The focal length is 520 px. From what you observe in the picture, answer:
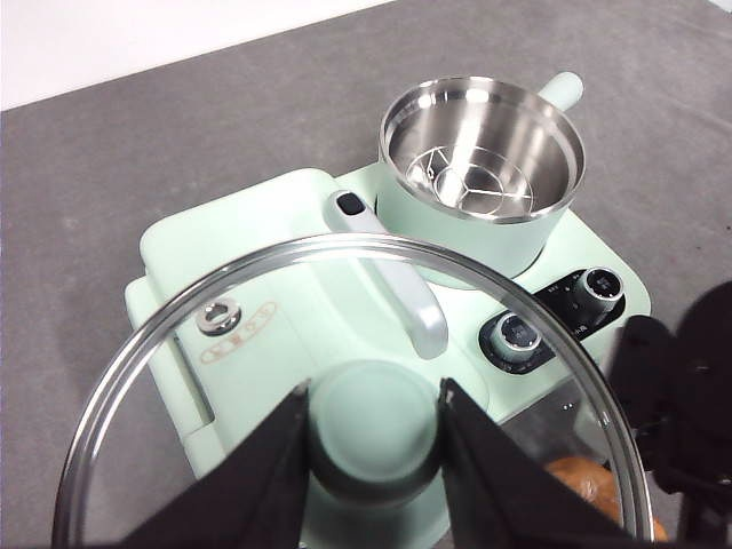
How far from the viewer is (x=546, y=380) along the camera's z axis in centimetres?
38.1

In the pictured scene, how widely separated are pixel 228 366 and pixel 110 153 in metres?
0.341

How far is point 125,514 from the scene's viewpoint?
0.366 meters

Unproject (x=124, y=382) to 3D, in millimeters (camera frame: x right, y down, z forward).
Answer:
(-74, 32, 154)

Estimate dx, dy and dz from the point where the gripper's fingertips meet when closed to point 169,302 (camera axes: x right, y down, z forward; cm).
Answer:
(-6.6, -2.1, 4.1)

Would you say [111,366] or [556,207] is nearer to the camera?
[111,366]

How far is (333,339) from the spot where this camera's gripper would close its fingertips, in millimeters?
233

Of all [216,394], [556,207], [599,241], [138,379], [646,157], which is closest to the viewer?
[216,394]

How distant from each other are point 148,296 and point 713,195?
0.583 meters

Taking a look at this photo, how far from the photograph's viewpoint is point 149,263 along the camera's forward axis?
1.259 feet

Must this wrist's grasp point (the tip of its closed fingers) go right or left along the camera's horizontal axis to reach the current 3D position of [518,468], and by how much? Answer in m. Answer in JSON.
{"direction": "right", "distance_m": 0.022}

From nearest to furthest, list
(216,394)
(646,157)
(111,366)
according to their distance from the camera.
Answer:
(111,366) < (216,394) < (646,157)

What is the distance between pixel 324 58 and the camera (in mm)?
670

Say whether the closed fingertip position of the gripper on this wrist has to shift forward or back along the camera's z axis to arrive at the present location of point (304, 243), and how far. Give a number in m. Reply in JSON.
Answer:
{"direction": "forward", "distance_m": 0.055}

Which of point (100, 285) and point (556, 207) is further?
point (100, 285)

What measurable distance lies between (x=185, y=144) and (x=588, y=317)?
44.3cm

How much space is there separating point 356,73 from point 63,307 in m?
0.427

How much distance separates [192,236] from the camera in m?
0.396

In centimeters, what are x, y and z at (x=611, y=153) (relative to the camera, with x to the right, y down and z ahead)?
(27.4, -14.1, 60.5)

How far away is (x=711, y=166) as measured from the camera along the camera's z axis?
60.3 cm

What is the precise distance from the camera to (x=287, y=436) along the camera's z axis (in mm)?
95

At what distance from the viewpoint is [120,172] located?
0.541 m

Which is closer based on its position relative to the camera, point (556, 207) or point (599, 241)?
point (556, 207)

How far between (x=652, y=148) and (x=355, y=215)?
1.422 ft

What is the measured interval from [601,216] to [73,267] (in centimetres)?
52.0

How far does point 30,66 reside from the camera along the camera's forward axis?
0.565m

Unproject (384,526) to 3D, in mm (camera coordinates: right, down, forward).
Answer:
(2, 57, 118)
